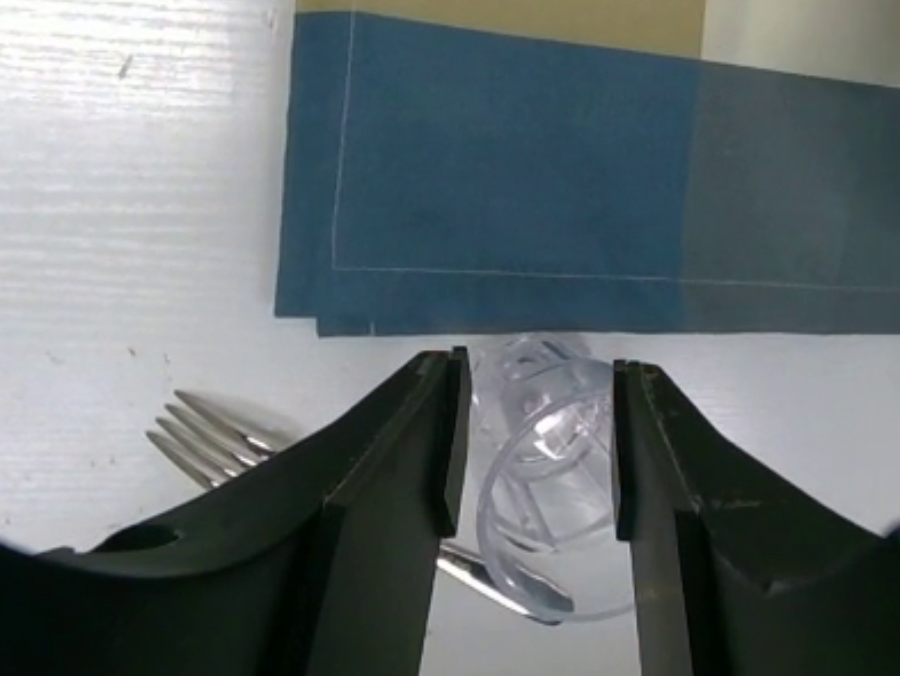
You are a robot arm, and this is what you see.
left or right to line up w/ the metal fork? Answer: left
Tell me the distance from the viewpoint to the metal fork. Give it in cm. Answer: 33.1cm
